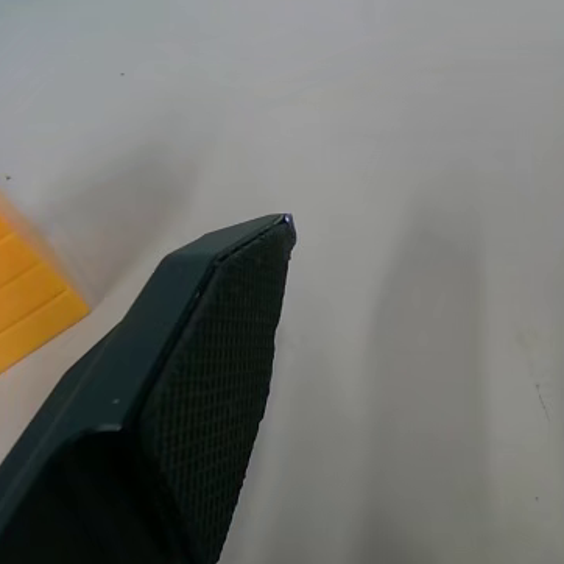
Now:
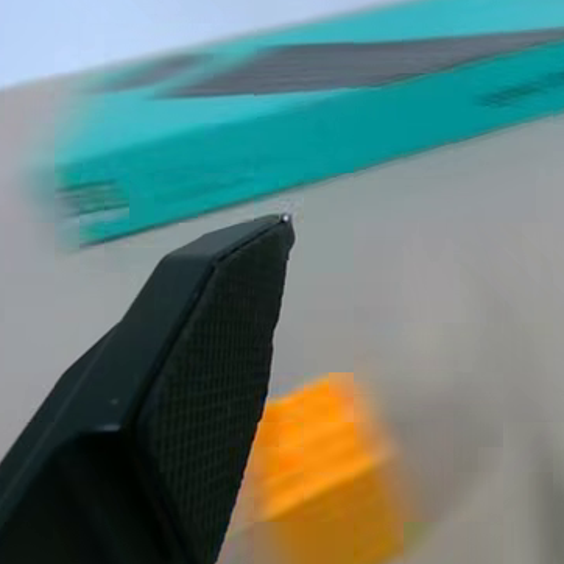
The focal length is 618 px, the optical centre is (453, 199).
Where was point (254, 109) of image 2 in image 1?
out of view
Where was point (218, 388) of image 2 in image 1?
on the gripper
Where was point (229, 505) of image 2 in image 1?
on the gripper
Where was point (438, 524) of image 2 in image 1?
hidden
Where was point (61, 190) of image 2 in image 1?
out of view
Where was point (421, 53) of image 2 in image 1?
out of view
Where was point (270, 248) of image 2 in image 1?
on the gripper
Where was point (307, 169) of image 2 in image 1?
out of view
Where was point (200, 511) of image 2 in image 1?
on the gripper
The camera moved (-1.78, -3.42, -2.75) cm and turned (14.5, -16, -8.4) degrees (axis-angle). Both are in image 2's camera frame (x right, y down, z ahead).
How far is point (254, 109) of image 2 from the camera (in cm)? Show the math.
In image 1: out of view, so can't triangulate
Estimated depth ≈ 32.6 cm
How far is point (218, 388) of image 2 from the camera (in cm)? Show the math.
In image 1: it moves with the camera, so can't triangulate
Estimated depth ≈ 7.1 cm
